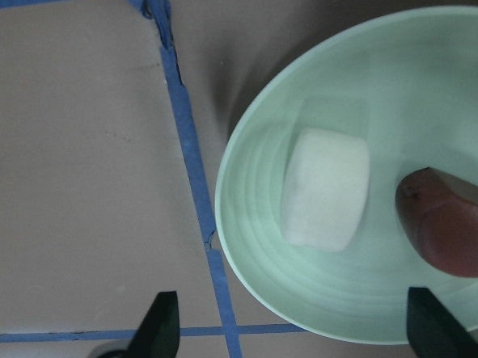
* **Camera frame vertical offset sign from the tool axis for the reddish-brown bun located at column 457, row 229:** up
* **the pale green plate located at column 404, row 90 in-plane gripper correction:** 0.06m to the right, 0.09m up
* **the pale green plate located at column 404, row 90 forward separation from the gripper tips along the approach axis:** 0.03m
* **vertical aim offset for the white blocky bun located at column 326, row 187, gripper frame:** 0.05m up
